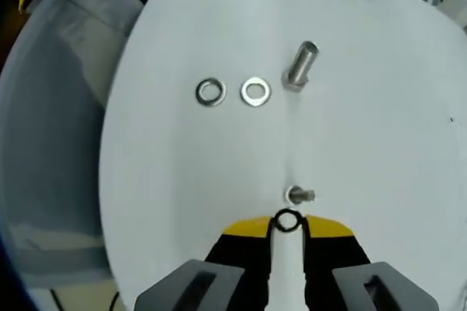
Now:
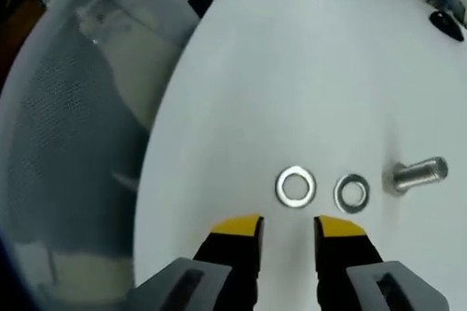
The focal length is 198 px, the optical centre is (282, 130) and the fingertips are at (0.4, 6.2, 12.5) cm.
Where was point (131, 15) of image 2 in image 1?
[92, 13]
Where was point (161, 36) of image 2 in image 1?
[115, 28]
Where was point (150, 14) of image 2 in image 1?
[106, 11]
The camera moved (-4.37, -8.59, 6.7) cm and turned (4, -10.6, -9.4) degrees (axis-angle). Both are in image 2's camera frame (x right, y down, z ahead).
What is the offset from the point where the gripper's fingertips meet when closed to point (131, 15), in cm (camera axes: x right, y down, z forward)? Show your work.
In image 1: (92, 13)
Lens distortion: too large to triangulate
Depth by eye ≈ 14.6 cm
Right of the camera ≈ -17.1 cm
Down from the camera ≈ -13.1 cm
Offset = (right, down, depth) − fingertips = (-17.1, -13.1, 14.6) − (0.4, 6.2, 12.5) = (-17.5, -19.3, 2.1) cm
Between the fingers? no
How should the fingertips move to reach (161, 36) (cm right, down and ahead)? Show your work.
In image 1: (115, 28)
Lens distortion: too large to triangulate
Depth by eye ≈ 19.3 cm
Right of the camera ≈ -15.0 cm
Down from the camera ≈ -11.7 cm
Offset = (right, down, depth) − fingertips = (-15.0, -11.7, 19.3) − (0.4, 6.2, 12.5) = (-15.4, -17.9, 6.8) cm
Between the fingers? no
